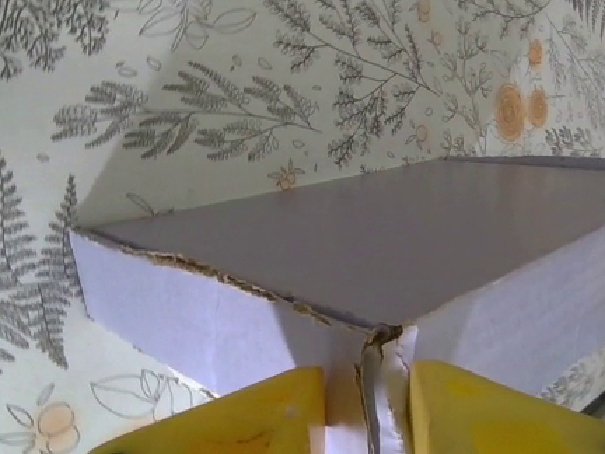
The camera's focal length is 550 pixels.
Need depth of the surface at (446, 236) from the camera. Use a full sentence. The surface at (446, 236) appears at a camera distance of 139 mm.
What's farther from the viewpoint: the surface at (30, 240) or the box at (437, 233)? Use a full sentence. Of the surface at (30, 240) and the box at (437, 233), the more distant from the viewpoint is the surface at (30, 240).
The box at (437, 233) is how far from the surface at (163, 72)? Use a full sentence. The segment joining the surface at (163, 72) and the box at (437, 233) has a length of 116 mm.
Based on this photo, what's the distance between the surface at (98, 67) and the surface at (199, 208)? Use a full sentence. The surface at (98, 67) and the surface at (199, 208) sit about 59 mm from each other.
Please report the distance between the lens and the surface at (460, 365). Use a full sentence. The surface at (460, 365) has a depth from the camera of 101 mm.
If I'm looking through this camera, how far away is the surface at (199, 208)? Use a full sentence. From the lens, the surface at (199, 208) is about 208 mm away.
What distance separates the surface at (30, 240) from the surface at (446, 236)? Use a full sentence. From the surface at (30, 240) to the surface at (446, 236) it is 126 mm.
